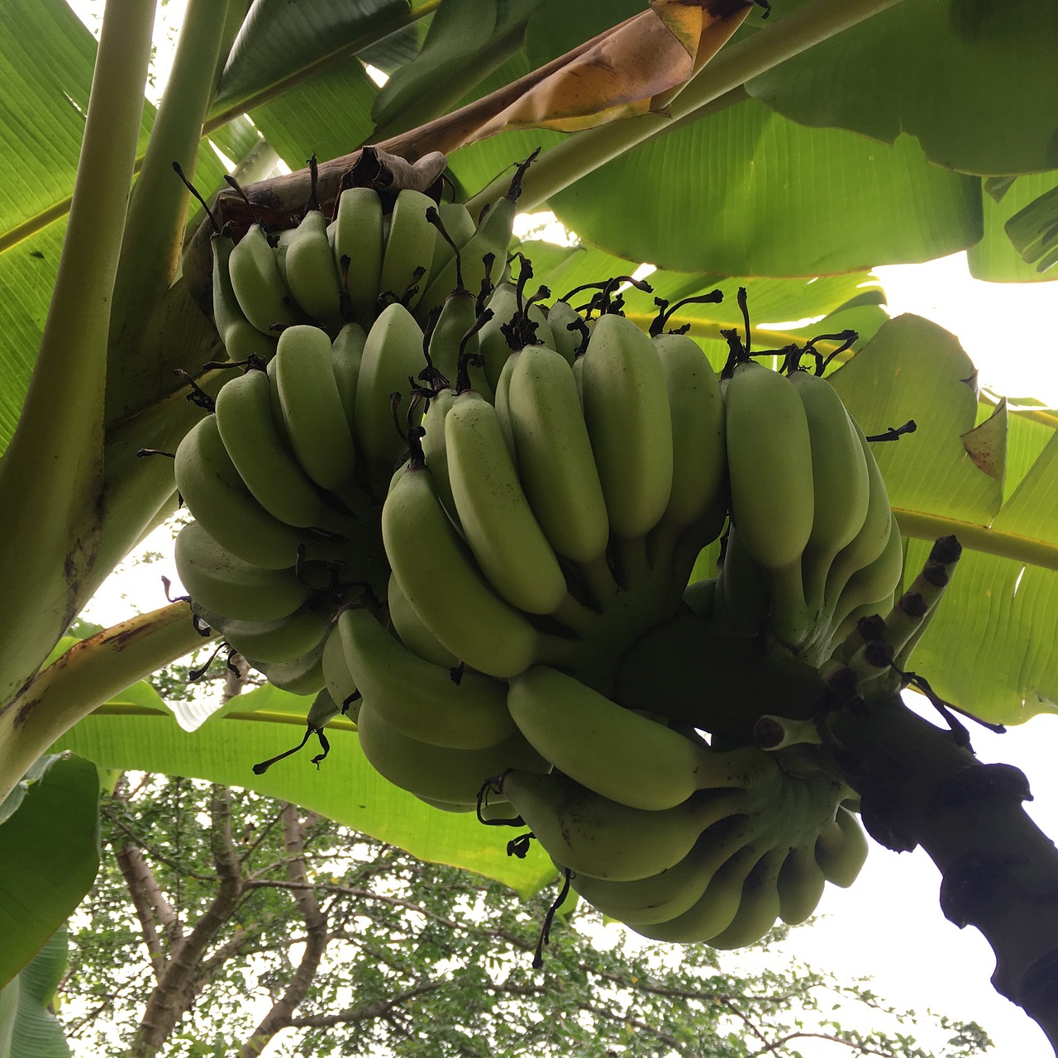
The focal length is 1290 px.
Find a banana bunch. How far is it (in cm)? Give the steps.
Location: (556, 490)
Endpoints: (468, 664), (642, 331)
Size in pixels = sqrt((642 - 468)^2 + (664 - 331)^2) = 376 px
Real size: about 17.0 cm
Distance from the camera = focal length * real size / size in pixels = 1290 * 17.0 / 376 = 58.3 cm
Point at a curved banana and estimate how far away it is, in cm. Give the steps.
Location: (773, 489)
Endpoints: (755, 364), (793, 650)
Size in pixels = sqrt((793 - 755)^2 + (650 - 364)^2) = 289 px
Real size: about 13.0 cm
Distance from the camera = focal length * real size / size in pixels = 1290 * 13.0 / 289 = 58.0 cm
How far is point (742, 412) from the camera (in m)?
0.593
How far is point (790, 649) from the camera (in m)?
0.584
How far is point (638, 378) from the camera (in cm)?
58.3
